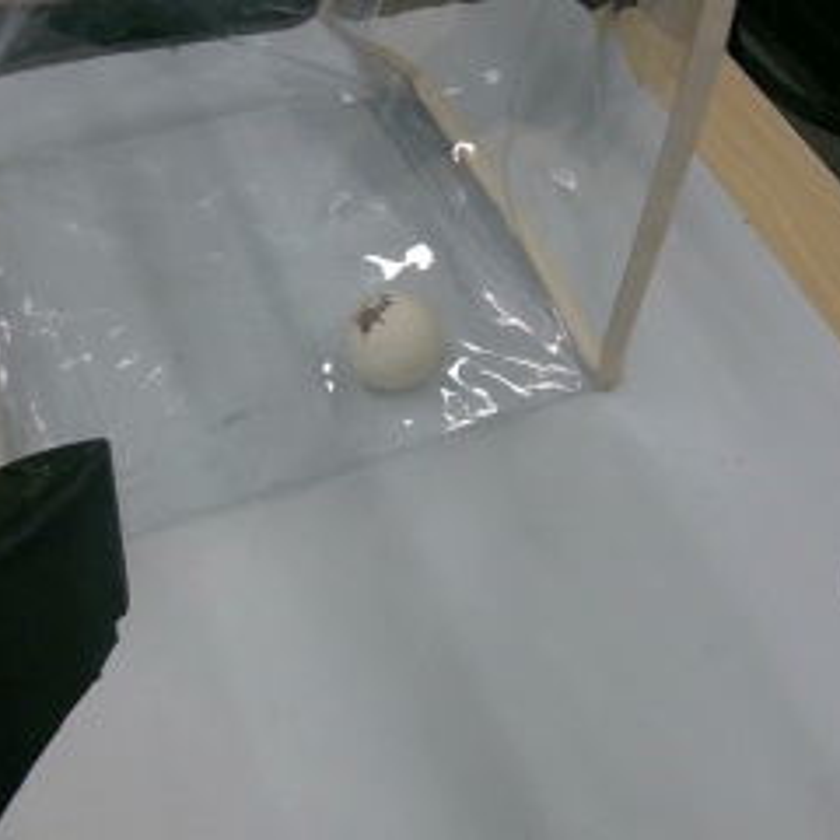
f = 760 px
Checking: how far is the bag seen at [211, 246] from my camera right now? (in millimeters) 348 mm
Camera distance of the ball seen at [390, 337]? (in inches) 12.7 in
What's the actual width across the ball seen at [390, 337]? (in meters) 0.042 m
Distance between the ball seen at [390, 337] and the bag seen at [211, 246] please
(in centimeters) 9.7 cm
